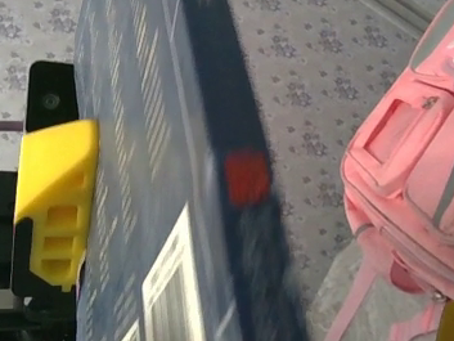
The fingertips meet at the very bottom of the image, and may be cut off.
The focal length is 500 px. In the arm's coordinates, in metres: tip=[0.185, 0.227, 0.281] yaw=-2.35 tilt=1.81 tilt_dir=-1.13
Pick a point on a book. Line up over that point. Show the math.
Book: at (160, 219)
Where the gripper would land: (205, 331)
Offset right in the picture ≈ 0.015 m (measured parallel to the ground, though from here the point appears left of the landing spot)
Offset up in the picture ≈ -0.006 m (measured parallel to the ground, though from here the point appears above the landing spot)
Picture right, in the arm's axes = (cos(yaw), sin(yaw)) = (cos(-2.35), sin(-2.35)) = (-0.703, -0.711)
Picture up, in the arm's axes = (-sin(yaw), cos(yaw)) = (0.711, -0.703)
Move = offset right · picture right + offset up · picture up = 0.015 · (-0.703, -0.711) + (-0.006) · (0.711, -0.703) = (-0.015, -0.006) m
Goal = tip + move = (0.185, 0.227) + (-0.015, -0.006) = (0.170, 0.221) m
Distance to move = √((-0.015)² + (-0.006)²) = 0.016 m
Lined up before moving (within 0.02 m)? 0.016 < 0.02, so yes
